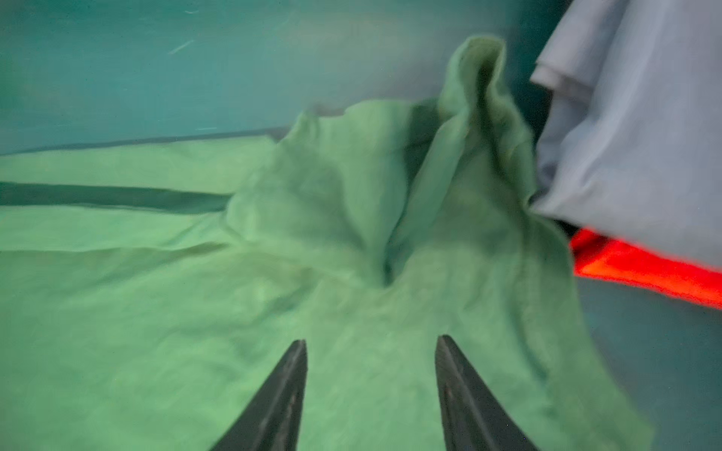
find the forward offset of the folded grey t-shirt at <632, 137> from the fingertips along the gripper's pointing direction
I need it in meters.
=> roughly 0.05 meters
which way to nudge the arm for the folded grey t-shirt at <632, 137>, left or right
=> right
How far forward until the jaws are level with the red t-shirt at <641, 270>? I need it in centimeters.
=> roughly 5 centimeters
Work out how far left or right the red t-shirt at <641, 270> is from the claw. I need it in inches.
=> right by 6 inches
